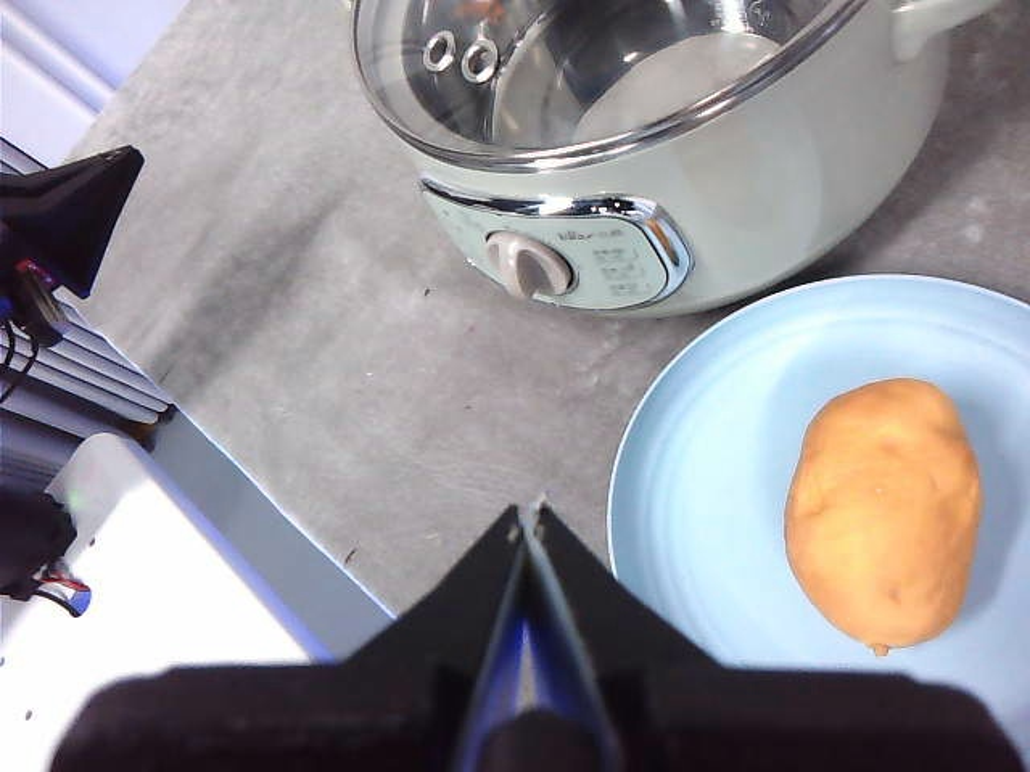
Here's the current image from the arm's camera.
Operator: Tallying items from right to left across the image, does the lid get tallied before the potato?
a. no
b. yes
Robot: a.
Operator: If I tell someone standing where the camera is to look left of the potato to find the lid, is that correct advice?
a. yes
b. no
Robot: a.
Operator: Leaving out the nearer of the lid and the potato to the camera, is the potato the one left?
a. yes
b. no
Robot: b.
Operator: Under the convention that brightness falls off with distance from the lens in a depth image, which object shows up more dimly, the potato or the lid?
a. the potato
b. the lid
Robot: b.
